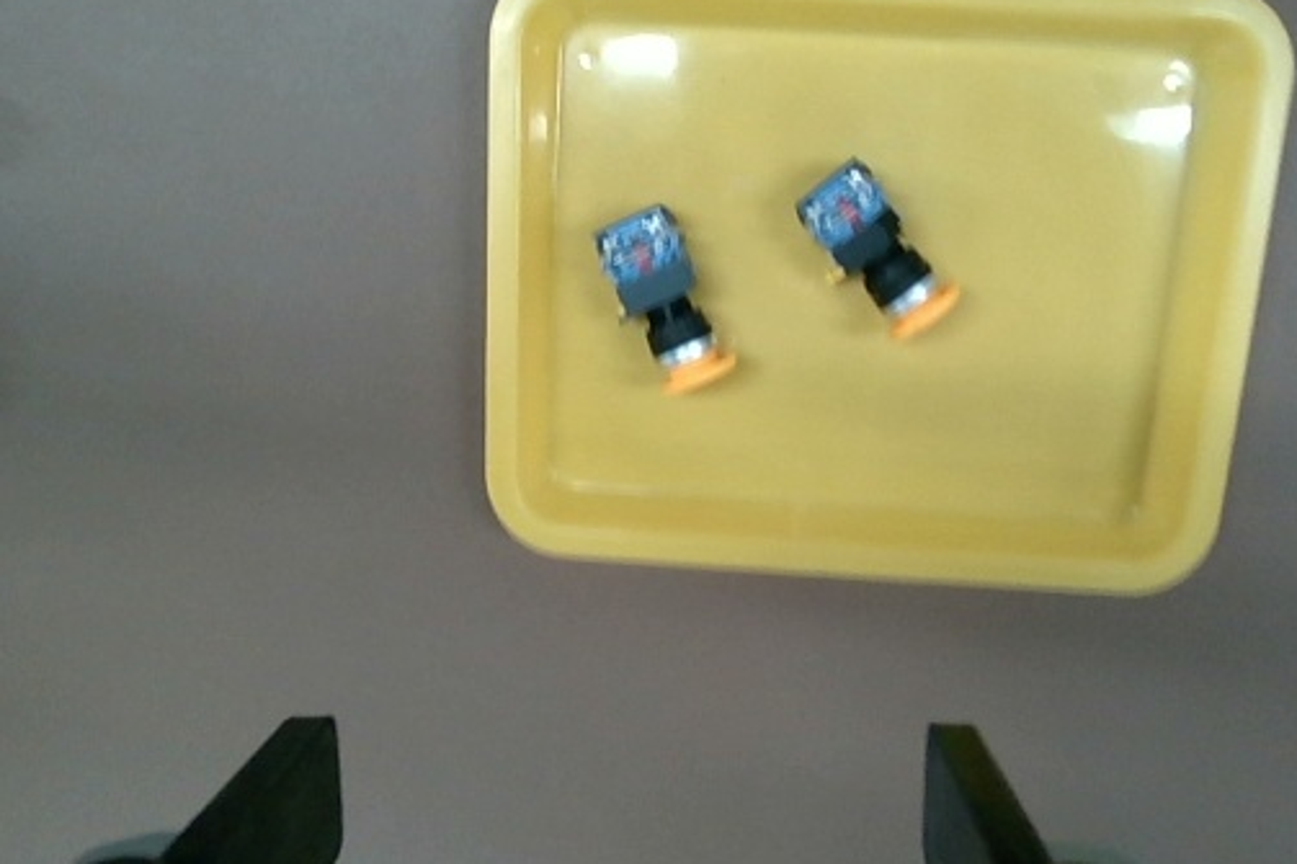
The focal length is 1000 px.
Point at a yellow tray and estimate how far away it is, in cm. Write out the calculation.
Pixel: (1066, 132)
Edges: (489, 251), (1254, 292)
Size in the image = sqrt((1254 - 489)^2 + (292 - 251)^2) = 766 px
Physical size ≈ 33.3 cm
Depth = focal length * physical size / size in the image = 1000 * 33.3 / 766 = 43.5 cm
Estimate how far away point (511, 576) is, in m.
0.498
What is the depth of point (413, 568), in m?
0.499
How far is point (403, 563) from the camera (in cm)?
49.9
